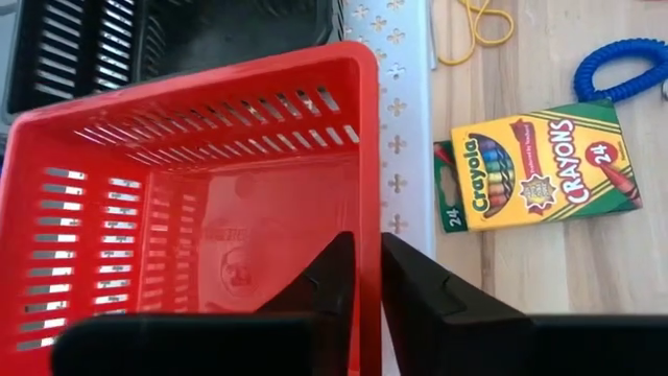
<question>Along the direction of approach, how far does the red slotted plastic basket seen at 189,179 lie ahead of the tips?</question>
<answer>I'd say 3.1 inches.</answer>
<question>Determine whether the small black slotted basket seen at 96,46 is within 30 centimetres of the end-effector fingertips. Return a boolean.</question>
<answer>True</answer>
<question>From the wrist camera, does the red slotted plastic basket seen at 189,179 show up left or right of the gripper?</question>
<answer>Looks like left.</answer>
